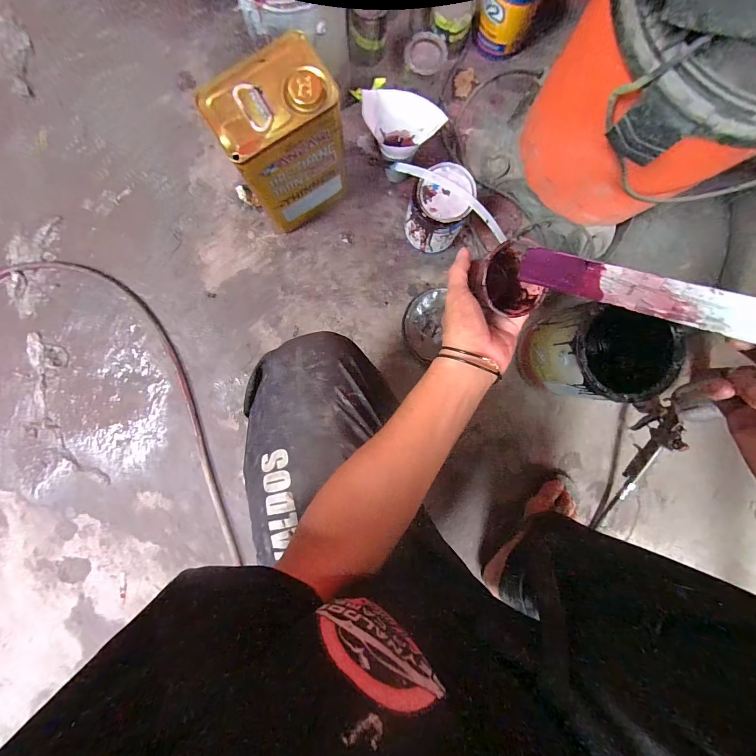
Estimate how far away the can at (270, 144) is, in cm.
54.3
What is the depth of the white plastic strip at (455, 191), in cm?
57.5
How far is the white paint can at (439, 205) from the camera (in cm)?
61.4
